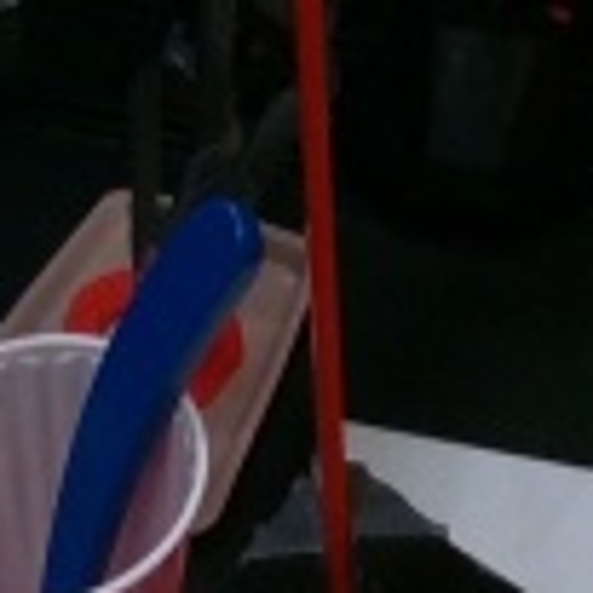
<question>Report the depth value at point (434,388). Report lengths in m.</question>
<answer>0.513 m</answer>
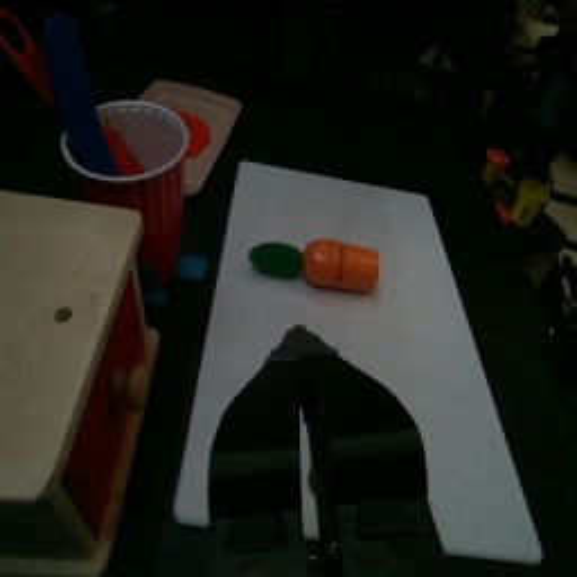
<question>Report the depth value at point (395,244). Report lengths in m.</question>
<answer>0.448 m</answer>
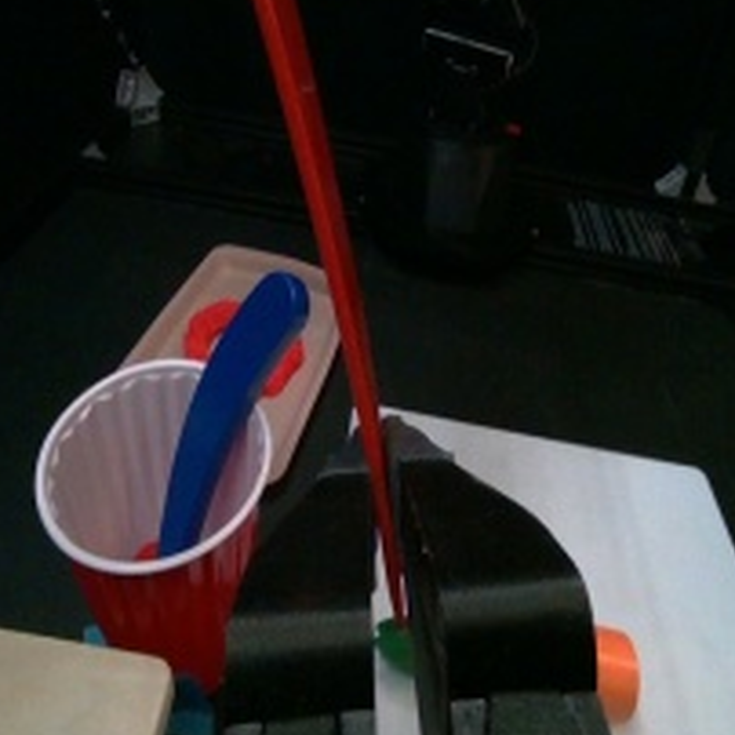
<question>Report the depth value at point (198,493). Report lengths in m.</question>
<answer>0.281 m</answer>
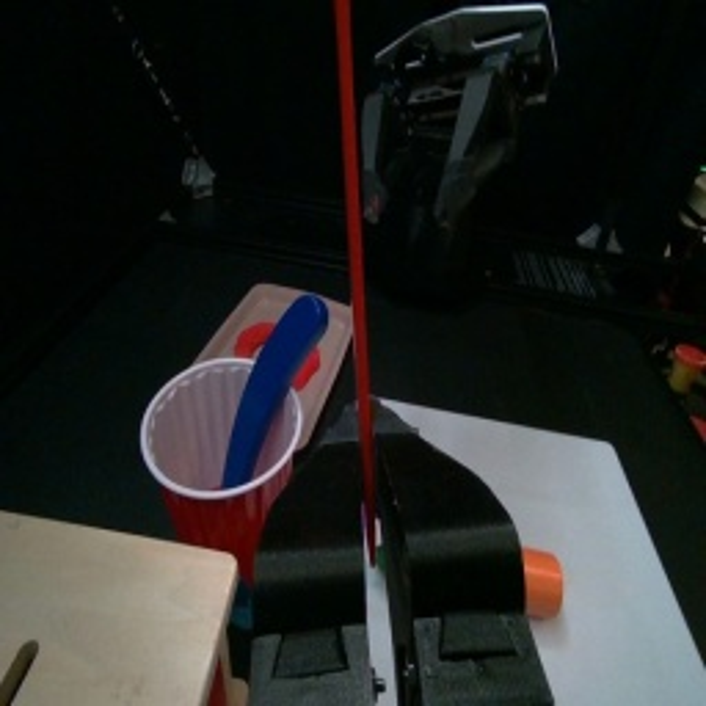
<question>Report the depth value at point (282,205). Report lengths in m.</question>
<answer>0.849 m</answer>
